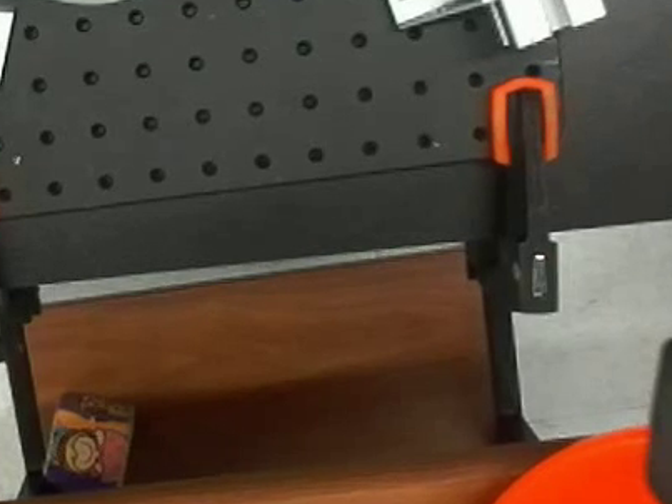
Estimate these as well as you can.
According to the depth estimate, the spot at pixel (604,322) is 1.35 meters from the camera.
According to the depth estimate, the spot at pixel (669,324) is 1.36 meters from the camera.
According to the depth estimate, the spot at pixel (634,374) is 1.36 meters from the camera.
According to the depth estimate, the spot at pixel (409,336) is 1.13 meters from the camera.
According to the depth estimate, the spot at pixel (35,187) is 0.59 meters from the camera.
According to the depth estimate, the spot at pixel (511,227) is 0.60 meters from the camera.
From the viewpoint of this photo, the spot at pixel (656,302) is 1.35 meters away.
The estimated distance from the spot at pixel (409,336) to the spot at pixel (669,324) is 0.35 meters.
